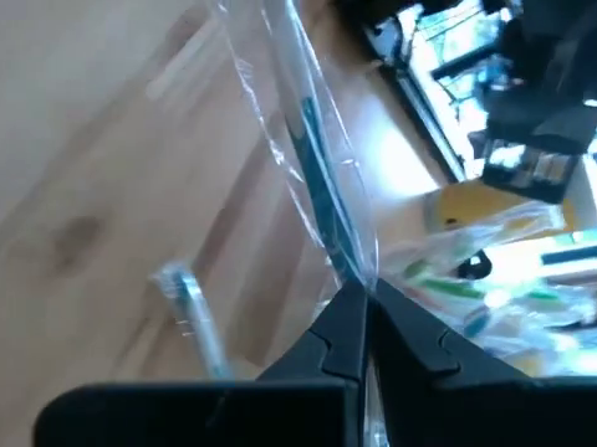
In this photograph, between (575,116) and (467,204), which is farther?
(467,204)

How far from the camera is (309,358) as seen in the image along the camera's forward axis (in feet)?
0.209

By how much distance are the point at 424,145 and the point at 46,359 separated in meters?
0.585

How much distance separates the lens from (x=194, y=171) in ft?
0.954

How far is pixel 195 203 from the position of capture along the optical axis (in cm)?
28.5

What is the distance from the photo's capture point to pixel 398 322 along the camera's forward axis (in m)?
0.076

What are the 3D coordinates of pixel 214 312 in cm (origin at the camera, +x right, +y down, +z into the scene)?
(-5.5, 6.0, 27.6)

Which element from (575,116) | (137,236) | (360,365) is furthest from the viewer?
(137,236)

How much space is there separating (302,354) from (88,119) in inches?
9.04

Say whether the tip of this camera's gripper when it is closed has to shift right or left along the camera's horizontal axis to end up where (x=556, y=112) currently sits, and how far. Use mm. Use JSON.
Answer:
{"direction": "right", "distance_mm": 121}

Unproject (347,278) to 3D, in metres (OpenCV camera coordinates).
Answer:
(0.013, 0.014, 0.104)

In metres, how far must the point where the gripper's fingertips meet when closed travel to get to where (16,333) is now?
0.174

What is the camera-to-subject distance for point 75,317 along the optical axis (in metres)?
0.213

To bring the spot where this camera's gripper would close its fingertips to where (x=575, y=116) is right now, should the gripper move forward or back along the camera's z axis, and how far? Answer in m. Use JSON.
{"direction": "forward", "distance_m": 0.095}

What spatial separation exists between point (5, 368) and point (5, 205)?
0.075 m

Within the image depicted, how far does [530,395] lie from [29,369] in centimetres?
22.2

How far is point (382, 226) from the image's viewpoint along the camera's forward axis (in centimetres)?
48.0

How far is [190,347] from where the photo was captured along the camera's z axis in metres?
0.256

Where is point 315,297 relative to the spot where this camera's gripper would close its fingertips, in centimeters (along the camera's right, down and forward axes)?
(-0.4, 4.7, 24.9)

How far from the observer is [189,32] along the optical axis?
316mm

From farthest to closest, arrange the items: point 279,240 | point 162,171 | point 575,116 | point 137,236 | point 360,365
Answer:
1. point 279,240
2. point 162,171
3. point 137,236
4. point 575,116
5. point 360,365

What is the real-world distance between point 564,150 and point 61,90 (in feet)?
0.936

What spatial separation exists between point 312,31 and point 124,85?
264mm

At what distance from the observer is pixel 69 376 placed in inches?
8.07

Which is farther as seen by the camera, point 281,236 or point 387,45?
point 387,45

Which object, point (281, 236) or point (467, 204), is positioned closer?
point (281, 236)

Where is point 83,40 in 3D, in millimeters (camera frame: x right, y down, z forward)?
(-128, -110, 251)
